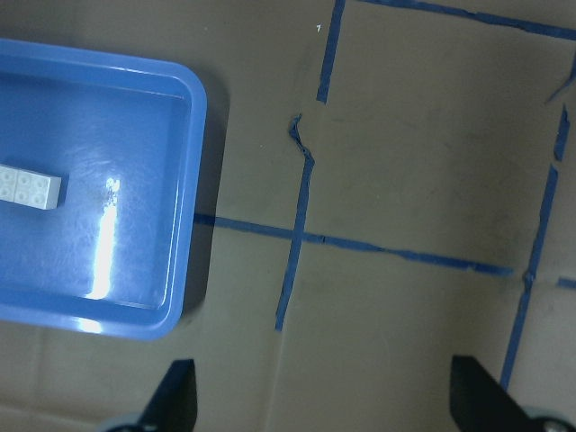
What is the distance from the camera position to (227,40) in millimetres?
406

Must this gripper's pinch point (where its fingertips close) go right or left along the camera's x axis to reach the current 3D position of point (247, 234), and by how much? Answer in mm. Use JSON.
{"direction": "left", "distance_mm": 54}

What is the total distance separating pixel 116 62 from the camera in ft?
1.25

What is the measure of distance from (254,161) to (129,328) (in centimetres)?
20.1

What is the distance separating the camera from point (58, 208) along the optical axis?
42.5 cm

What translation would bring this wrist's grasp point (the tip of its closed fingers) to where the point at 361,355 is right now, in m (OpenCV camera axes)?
(0.062, 0.086, 0.271)

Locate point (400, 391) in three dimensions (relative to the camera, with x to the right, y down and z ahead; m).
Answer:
(0.114, 0.182, 0.434)

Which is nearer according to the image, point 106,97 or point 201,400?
point 106,97

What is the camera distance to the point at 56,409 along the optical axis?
1.462 ft

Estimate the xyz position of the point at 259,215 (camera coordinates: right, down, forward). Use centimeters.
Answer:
(-3.0, 0.0, 42.0)

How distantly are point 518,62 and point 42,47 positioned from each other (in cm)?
44.7

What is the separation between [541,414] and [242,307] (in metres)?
0.33

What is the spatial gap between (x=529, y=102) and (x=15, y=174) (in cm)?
50.1

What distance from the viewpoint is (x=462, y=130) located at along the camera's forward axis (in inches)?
16.07

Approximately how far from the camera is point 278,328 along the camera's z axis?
16.94 inches

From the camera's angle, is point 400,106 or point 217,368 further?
point 217,368

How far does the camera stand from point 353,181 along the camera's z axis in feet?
1.36

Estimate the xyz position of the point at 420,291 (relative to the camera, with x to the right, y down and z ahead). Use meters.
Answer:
(0.132, 0.076, 0.423)

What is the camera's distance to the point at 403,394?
434 millimetres

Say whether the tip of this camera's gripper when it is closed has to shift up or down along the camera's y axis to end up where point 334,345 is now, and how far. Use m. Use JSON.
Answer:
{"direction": "down", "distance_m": 0.075}

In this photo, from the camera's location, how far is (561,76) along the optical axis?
1.316 ft

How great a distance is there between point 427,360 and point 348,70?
0.30m

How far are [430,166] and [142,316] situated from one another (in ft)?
1.05

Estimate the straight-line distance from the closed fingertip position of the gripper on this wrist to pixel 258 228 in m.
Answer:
0.27

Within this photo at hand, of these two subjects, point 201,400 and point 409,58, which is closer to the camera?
point 409,58
